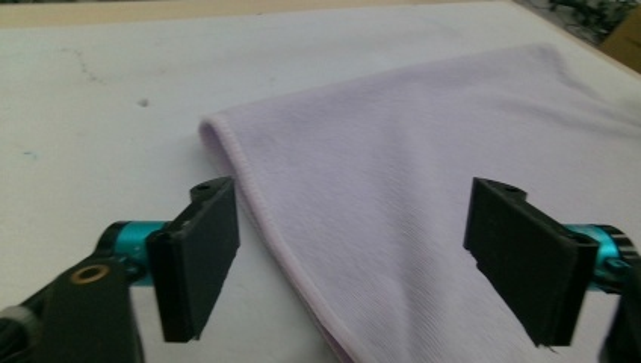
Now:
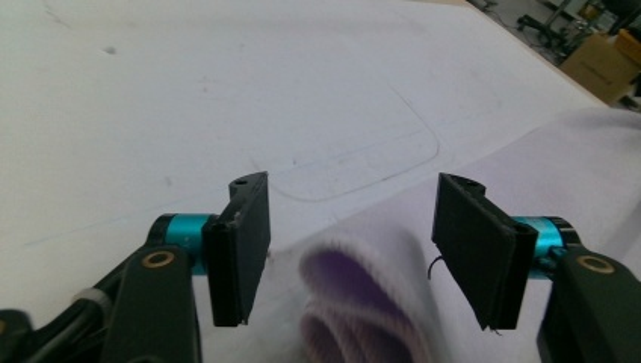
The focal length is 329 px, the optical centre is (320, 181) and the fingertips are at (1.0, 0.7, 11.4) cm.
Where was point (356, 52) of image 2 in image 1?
[389, 69]
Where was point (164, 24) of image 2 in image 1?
[193, 66]
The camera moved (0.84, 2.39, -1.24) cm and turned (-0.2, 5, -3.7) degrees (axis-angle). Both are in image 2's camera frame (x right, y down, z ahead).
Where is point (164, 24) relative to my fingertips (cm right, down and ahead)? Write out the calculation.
Same point in image 1: (193, 66)
Lens distortion: small
With the camera's turn undone = (193, 66) rotated by (0.2, -5, 3.7) degrees = (167, 51)
Parallax in y = 51 - 24 = 27 px
Pixels from centre = 51 - 181 = -130 px
Depth = (focal length · move down - pixels from centre · move ahead) / parallax = (329 · 2.39 - (-130) · (-1.24)) / 27 = (786.31 - 161.2) / 27 = 625.11 / 27 = 23.2 cm
Right of the camera ≈ -11.1 cm
Down from the camera ≈ -11.1 cm
Offset = (right, down, depth) - fingertips = (-11.1, -11.1, 23.2) - (1.0, 0.7, 11.4) = (-12.1, -11.8, 11.8) cm
Between the fingers? no
